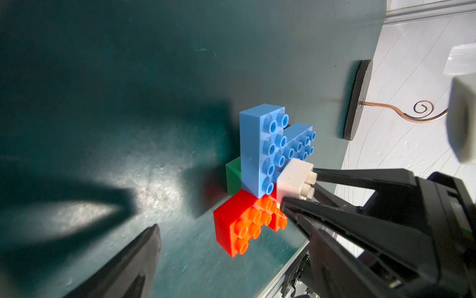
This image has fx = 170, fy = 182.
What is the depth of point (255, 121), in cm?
10.9
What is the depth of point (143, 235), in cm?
9.0
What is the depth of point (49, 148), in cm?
6.8
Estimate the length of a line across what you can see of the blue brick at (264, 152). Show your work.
Real size ≈ 6.4 cm
Edges: (263, 104), (265, 193)
Size in pixels = √((265 - 263)² + (193 - 104)²) = 89 px
